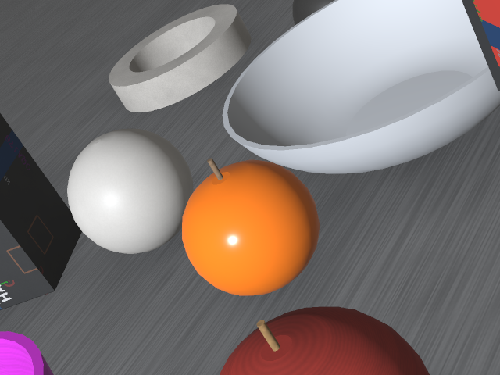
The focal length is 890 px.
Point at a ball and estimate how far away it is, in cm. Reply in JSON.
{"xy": [130, 191], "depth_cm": 44.4}
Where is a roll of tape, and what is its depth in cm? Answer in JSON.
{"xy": [184, 68], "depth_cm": 63.9}
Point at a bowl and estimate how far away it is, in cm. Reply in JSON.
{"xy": [363, 87], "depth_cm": 50.9}
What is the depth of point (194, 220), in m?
0.379
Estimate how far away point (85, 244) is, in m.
0.532
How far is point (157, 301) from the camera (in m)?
0.439
